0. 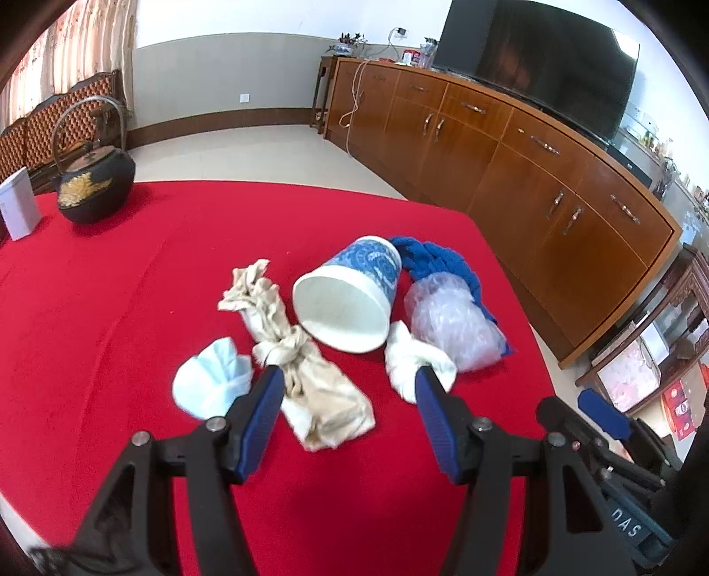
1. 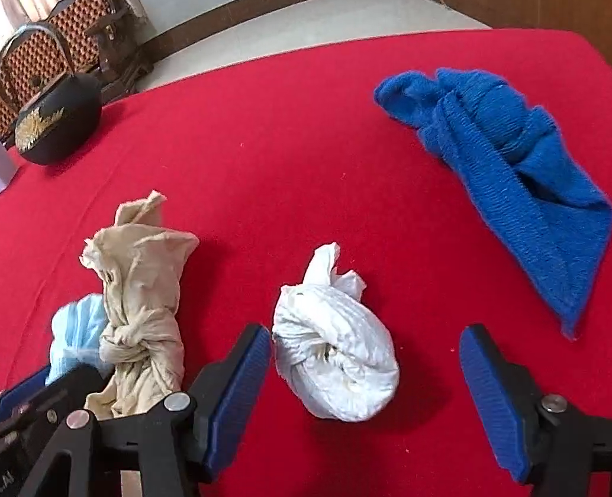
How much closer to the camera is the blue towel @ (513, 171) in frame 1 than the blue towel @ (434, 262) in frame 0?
12.4 cm.

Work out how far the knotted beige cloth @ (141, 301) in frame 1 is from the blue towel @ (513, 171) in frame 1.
Around 16.7 cm.

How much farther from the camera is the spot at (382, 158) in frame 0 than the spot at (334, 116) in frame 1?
127.1 cm.

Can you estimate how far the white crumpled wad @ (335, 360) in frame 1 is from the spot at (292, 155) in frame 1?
Around 14.8 cm.

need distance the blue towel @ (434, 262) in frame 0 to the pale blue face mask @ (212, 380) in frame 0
Around 21.6 cm.

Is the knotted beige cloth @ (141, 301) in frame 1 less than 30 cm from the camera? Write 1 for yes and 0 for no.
1

